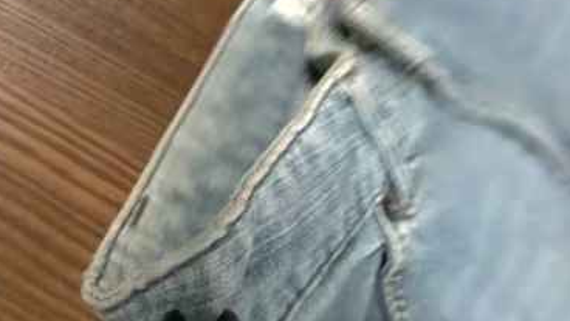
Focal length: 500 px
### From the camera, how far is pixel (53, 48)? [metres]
approx. 0.193 metres

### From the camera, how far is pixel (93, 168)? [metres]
approx. 0.202 metres

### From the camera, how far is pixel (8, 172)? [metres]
approx. 0.189 metres

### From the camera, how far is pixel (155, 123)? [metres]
approx. 0.211 metres

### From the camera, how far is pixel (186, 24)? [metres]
approx. 0.214 metres

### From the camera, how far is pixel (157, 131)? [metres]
approx. 0.212 metres

